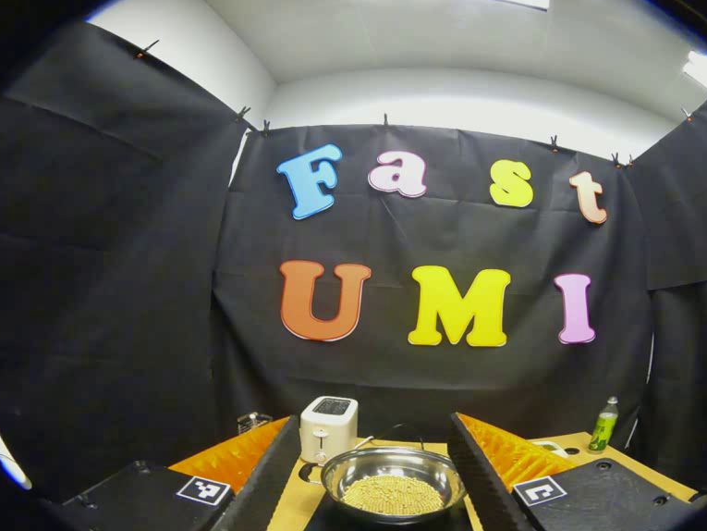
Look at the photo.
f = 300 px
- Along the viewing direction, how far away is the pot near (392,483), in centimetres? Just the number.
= 41.8
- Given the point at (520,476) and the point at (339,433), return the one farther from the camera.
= point at (339,433)
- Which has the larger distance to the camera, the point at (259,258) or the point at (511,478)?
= point at (259,258)
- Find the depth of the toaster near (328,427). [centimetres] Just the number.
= 56.2
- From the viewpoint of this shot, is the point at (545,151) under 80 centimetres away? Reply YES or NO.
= NO
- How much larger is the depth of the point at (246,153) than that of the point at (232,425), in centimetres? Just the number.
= 37.0
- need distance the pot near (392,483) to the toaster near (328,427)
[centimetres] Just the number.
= 20.4
